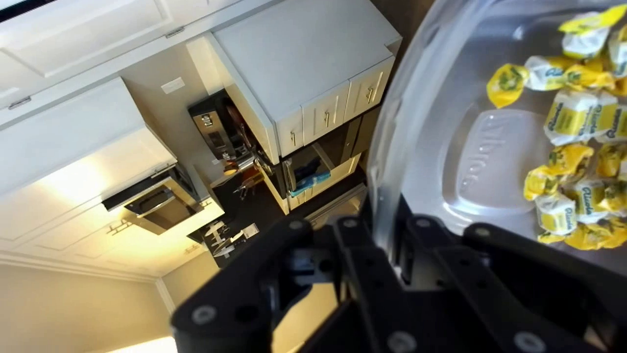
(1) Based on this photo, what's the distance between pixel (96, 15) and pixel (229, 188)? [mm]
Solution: 1830 mm
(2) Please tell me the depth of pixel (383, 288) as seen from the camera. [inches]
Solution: 3.4 in
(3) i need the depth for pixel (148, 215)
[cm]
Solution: 214.8 cm
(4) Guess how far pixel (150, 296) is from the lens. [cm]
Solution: 306.2 cm
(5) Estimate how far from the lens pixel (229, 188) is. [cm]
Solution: 303.2 cm
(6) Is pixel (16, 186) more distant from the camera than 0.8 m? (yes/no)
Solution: yes
